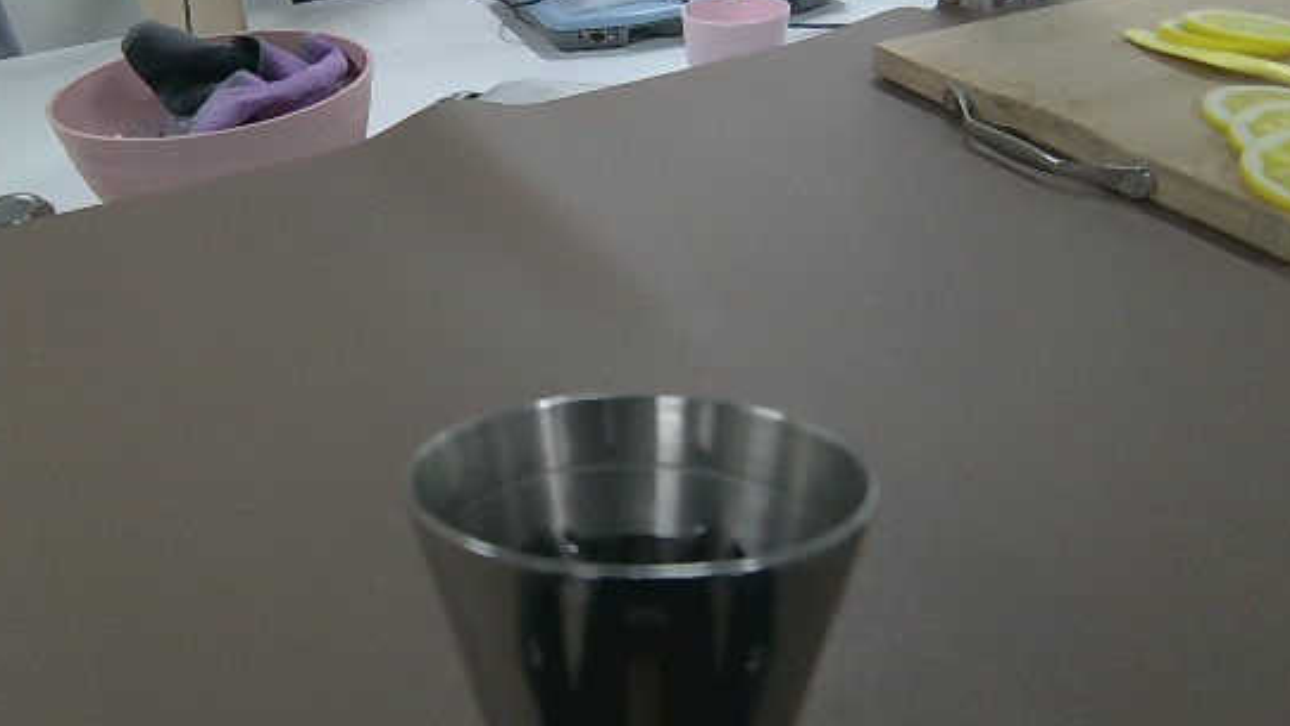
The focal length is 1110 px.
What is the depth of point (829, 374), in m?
0.354
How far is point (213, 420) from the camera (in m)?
0.357
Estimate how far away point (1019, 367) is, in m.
0.349
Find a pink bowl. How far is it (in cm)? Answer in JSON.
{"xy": [155, 163], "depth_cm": 59.9}
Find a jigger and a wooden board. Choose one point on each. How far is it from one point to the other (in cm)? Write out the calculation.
Jigger: at (596, 527), depth ≈ 18.5 cm
Wooden board: at (1050, 74), depth ≈ 51.7 cm
Difference across the image ≈ 26.3 cm
Depth difference = 51.7 - 18.5 = 33.2 cm
Distance = √(difference across the image² + depth difference²) = √(26.3² + 33.2²) = 42.4 cm
